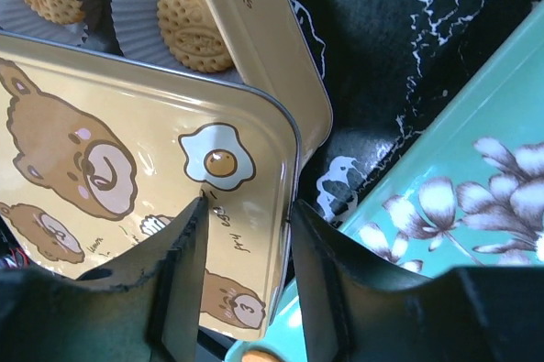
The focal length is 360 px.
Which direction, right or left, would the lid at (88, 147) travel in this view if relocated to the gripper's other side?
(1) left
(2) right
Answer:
(2) right
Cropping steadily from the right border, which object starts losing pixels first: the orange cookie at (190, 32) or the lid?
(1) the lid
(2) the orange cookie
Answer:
(2) the orange cookie
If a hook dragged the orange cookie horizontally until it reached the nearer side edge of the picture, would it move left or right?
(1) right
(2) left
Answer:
(2) left
